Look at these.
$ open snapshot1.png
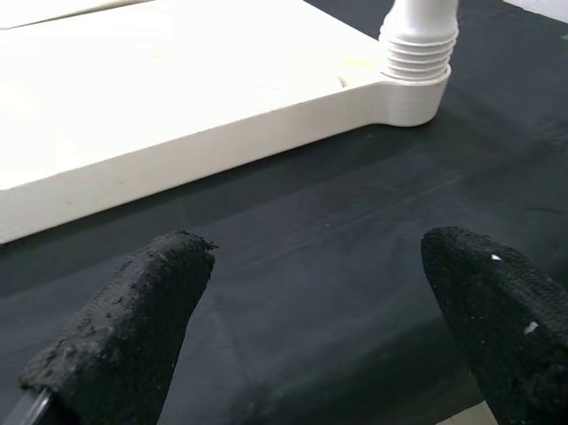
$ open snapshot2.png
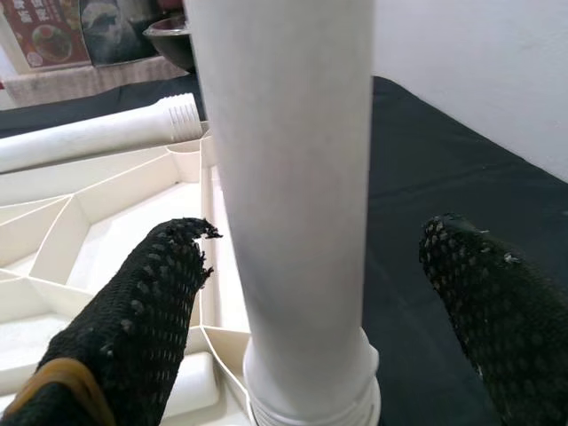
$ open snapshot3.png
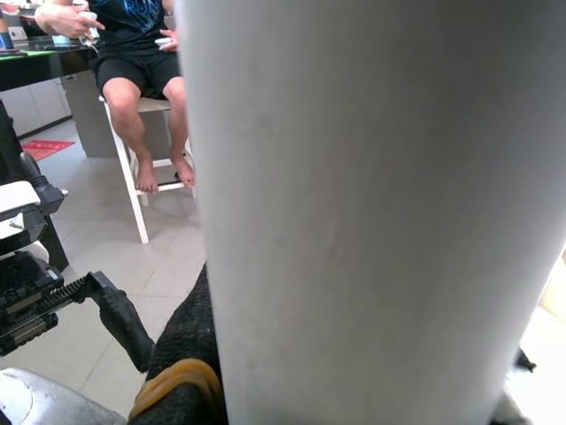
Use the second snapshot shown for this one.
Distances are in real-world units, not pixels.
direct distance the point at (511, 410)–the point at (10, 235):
11.9 inches.
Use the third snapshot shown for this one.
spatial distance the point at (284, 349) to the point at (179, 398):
0.8 inches.
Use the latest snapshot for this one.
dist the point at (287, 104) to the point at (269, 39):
0.4 inches.
